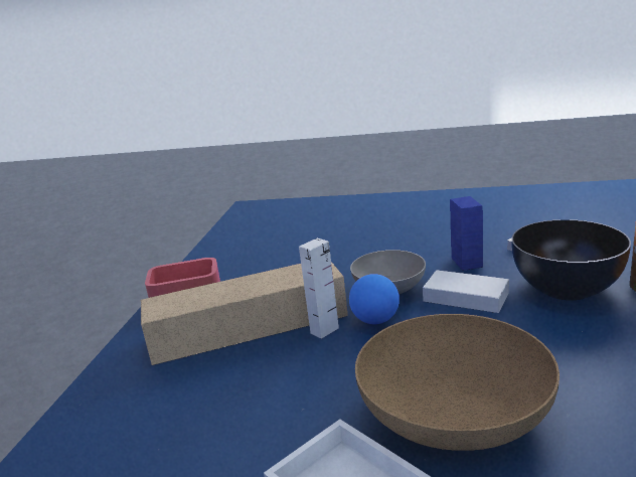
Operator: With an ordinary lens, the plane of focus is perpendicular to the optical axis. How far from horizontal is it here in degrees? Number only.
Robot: 68
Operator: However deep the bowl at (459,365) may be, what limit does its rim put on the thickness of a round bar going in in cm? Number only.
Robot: 16
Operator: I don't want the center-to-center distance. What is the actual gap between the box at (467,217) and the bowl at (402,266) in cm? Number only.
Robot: 6
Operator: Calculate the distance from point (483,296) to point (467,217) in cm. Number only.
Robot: 12
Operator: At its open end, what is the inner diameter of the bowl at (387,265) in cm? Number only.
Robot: 9
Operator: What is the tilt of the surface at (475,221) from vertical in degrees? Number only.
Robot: 0
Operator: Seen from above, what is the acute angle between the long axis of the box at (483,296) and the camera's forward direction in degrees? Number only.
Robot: 58
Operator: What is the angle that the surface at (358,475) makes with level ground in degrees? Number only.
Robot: 0
